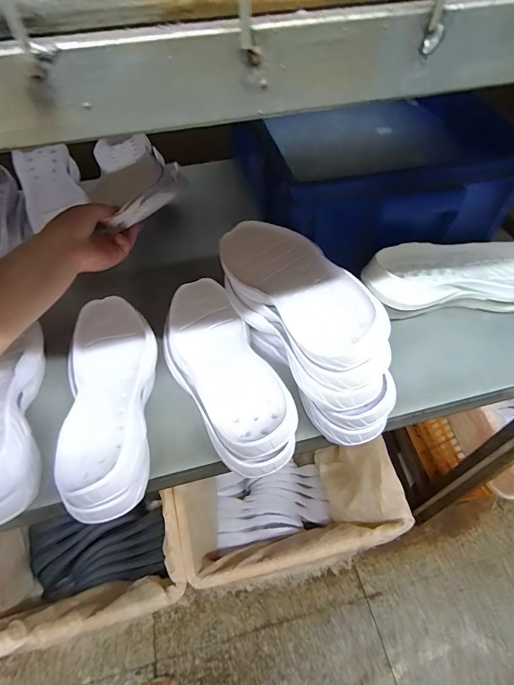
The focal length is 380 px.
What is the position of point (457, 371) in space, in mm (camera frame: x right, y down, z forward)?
(257, 37, 490)

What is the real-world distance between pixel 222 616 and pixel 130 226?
111.8 cm

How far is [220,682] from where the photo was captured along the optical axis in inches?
40.27

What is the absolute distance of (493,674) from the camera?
1.053m

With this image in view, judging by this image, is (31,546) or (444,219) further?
(31,546)

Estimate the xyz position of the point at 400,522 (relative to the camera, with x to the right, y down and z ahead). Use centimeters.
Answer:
(29.3, 36.9, 78.4)

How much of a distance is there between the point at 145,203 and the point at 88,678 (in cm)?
123.9

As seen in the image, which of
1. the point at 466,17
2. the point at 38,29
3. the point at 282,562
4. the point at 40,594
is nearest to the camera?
the point at 38,29

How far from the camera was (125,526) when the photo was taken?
1025 mm

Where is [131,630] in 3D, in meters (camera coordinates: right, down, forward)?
(-0.357, 0.821, 1.091)

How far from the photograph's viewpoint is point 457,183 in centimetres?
47.4

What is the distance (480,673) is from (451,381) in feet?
3.634

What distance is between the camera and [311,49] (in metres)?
0.133

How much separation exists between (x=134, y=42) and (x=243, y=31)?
0.115 feet

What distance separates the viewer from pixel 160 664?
3.434 feet

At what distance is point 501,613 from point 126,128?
148.9 centimetres

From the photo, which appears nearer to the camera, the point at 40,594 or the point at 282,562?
the point at 282,562

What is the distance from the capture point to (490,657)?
1.079 m

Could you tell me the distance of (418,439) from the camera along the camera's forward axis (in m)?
1.263

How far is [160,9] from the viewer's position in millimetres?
121

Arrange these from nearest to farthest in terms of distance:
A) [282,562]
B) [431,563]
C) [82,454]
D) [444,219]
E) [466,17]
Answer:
[466,17], [82,454], [444,219], [282,562], [431,563]

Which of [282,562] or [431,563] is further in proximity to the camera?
[431,563]

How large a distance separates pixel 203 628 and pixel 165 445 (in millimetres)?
957
